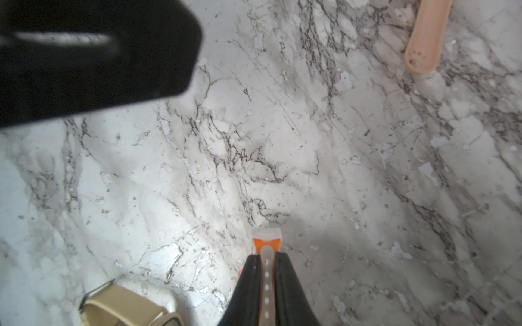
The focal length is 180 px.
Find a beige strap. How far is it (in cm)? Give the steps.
Location: (127, 307)
Edge pixels: (85, 305), (156, 305)
Apparent size = 156 − 85 = 71 px
Actual size ≈ 4.4 cm
Depth = focal length × actual size ÷ apparent size = 180 × 4.4 ÷ 71 = 11.2 cm
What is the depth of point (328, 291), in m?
0.124
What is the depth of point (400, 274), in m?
0.124
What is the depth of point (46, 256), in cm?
13.5
